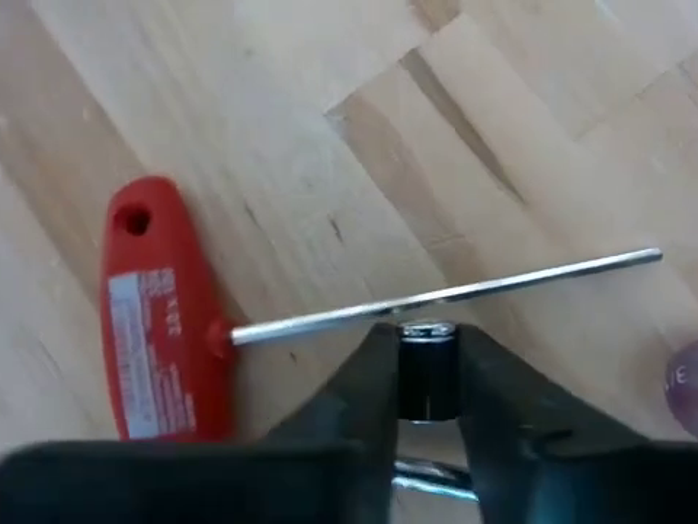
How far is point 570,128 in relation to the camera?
10.8 cm

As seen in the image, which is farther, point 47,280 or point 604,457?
point 47,280

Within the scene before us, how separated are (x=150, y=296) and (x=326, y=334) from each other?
0.128 ft

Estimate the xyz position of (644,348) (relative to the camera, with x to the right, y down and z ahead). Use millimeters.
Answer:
(69, 20, 103)

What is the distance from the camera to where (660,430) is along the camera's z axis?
10.2cm

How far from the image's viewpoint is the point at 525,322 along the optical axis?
107 millimetres

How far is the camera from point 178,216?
4.40 inches

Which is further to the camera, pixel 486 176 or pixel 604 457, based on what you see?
pixel 486 176

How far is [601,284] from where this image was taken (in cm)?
10.5

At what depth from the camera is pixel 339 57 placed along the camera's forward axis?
0.115m

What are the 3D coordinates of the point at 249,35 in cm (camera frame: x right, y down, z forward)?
(-2.4, -5.5, 11.8)

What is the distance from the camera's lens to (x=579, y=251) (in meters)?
0.106

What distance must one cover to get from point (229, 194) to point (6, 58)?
0.067 metres

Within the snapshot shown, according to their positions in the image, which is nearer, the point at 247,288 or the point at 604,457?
the point at 604,457

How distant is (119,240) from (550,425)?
9.2 cm

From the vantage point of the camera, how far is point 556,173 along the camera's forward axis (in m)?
0.108

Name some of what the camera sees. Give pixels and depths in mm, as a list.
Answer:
- red T-handle key [159,328]: 103 mm
